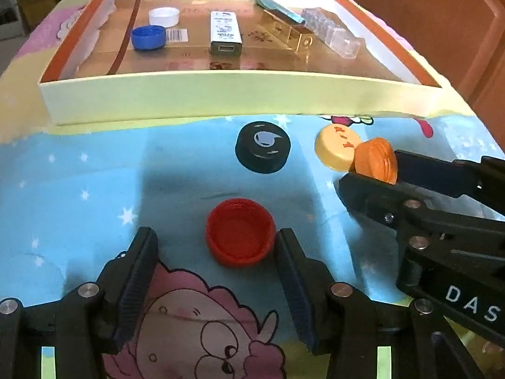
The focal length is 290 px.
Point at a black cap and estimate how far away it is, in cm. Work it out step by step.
Location: (263, 145)
Opposite edges: (237, 139), (288, 155)
Size in pixels = sqrt((288 - 237)^2 + (155 - 139)^2) = 53 px
Physical size ≈ 2.9 cm
Depth = focal length * physical size / size in pixels = 290 * 2.9 / 53 = 15.9 cm
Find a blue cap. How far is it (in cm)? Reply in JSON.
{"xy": [147, 38], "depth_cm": 21.1}
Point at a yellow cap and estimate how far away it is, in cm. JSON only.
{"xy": [337, 142], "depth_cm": 15.9}
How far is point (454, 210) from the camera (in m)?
0.146
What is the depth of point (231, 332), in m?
0.102
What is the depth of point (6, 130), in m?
0.159
